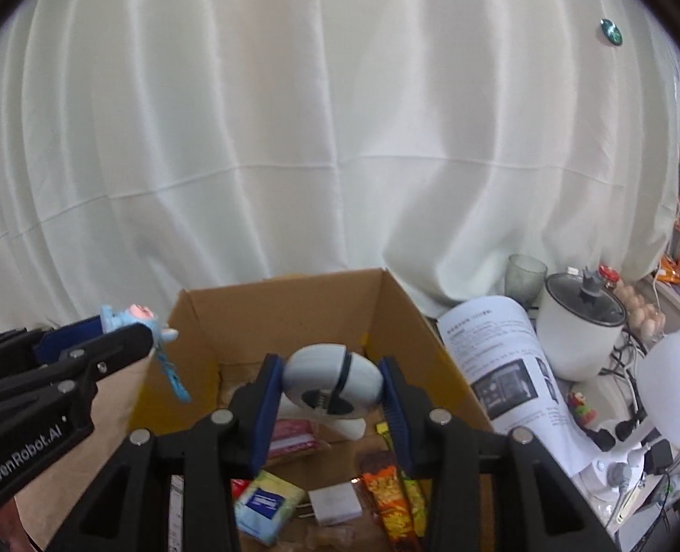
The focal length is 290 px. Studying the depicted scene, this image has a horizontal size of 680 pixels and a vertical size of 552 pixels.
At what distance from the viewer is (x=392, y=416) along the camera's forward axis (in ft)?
0.295

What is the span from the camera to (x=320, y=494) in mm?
218

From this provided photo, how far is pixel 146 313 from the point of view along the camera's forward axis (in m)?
0.124

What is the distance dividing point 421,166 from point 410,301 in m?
0.179

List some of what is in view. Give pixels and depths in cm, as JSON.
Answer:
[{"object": "red packet", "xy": [292, 439], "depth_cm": 26.1}, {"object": "white square block", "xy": [333, 502], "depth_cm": 20.9}, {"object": "orange-yellow snack packet", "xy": [390, 495], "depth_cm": 20.6}, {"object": "open brown cardboard box", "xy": [311, 299], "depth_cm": 33.4}, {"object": "green-and-blue tissue pack", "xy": [267, 504], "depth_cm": 20.2}]

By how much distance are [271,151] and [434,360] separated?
273 mm

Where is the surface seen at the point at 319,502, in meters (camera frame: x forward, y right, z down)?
(0.209, -0.018, 0.216)

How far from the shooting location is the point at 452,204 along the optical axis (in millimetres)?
360

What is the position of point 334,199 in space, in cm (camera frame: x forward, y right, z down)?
(30.4, -0.5, -8.4)

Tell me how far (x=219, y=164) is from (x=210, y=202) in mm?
49

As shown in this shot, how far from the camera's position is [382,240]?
0.396 meters

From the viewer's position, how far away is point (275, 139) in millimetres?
285

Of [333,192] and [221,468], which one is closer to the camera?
[221,468]

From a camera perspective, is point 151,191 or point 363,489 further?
point 151,191

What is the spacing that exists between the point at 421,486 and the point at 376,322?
0.204 metres

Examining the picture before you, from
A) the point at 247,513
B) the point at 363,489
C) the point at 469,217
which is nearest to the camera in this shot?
the point at 247,513

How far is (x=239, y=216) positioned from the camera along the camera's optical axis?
0.354 meters

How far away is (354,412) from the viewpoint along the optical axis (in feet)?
0.332
